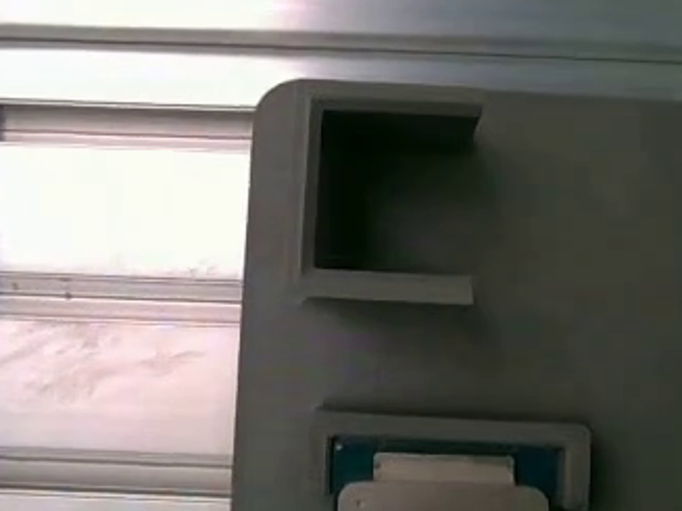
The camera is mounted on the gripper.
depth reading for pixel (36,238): 20 cm.
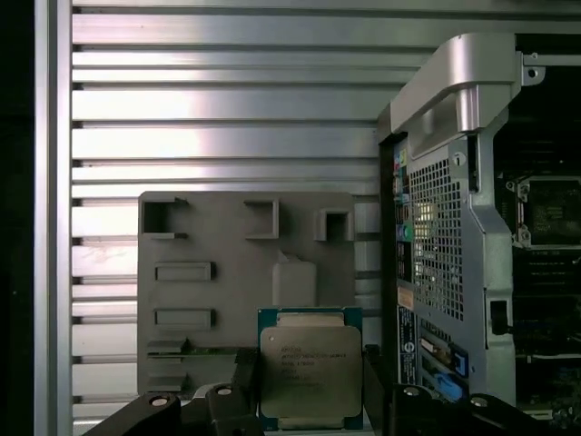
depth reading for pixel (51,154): 37 cm.
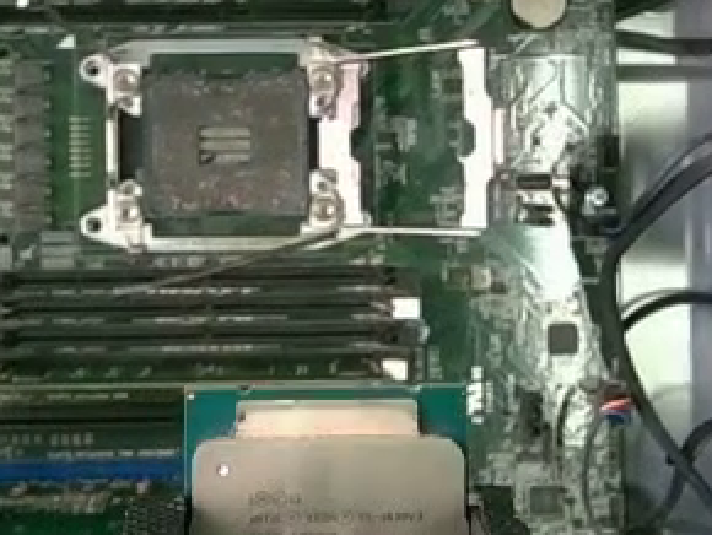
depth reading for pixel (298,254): 35 cm.
